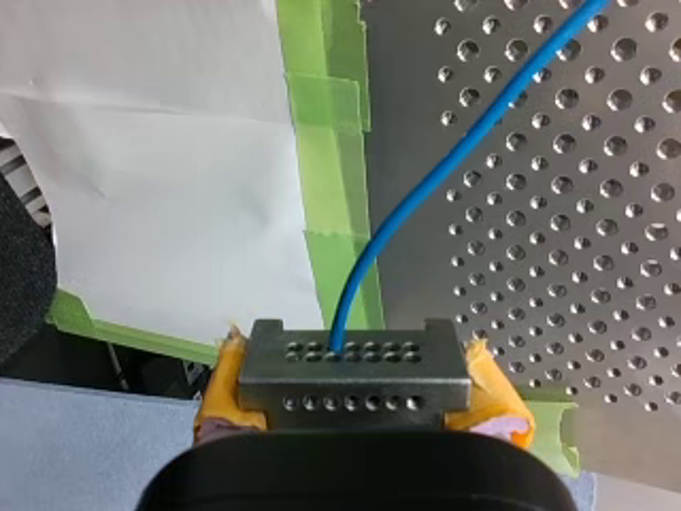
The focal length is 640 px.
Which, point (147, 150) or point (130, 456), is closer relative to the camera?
point (147, 150)

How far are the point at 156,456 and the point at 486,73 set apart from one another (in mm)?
403

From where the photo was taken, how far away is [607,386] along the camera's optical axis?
0.344 m

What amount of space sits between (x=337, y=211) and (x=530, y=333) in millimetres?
124

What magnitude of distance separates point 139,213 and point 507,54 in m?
0.280

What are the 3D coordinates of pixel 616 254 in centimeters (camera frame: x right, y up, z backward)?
(12.7, 0.0, -29.6)

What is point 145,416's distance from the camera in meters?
0.499

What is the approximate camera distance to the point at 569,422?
372 millimetres

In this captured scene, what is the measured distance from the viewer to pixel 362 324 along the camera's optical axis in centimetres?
39.8

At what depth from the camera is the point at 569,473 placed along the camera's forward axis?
0.391 m

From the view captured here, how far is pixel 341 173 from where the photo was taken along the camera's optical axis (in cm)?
33.5

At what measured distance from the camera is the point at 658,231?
0.928ft

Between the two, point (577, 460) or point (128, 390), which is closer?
point (577, 460)

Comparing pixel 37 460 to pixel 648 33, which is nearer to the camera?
pixel 648 33

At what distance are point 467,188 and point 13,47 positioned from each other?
309mm

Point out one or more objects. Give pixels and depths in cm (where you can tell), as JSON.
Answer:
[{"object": "blue cable", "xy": [420, 196]}, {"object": "perforated table", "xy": [633, 265], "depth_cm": 29.5}]

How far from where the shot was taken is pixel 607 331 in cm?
32.3

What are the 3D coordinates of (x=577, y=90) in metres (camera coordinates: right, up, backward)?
(0.095, 0.066, -0.261)
